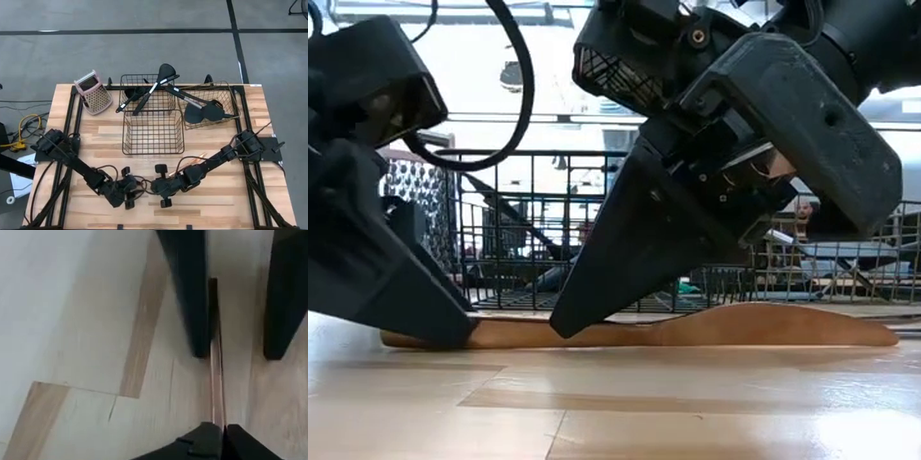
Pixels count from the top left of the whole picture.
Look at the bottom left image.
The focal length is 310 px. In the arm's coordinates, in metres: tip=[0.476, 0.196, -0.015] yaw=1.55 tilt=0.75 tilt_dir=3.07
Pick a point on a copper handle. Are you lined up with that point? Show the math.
Copper handle: at (215, 394)
Where the gripper would land if lowered straight down: (222, 437)
Gap right in the image ~ -0.002 m
Gap up in the image ~ 0.015 m
Image right, in the arm's axes = (cos(yaw), sin(yaw)) = (cos(1.55), sin(1.55)) = (0.021, 1.000)
Image up, in the arm's axes = (-sin(yaw), cos(yaw)) = (-1.000, 0.021)
Move = gap right * image right + gap up * image up = -0.002 * (0.021, 1.000) + 0.015 * (-1.000, 0.021) = (-0.015, -0.002) m
New position = tip + move = (0.476, 0.196) + (-0.015, -0.002) = (0.461, 0.194) m
Distance to move = sqrt((-0.015)**2 + (-0.002)**2) = 0.015 m
Lined up (within 0.02 m)? 0.015 < 0.02, so yes
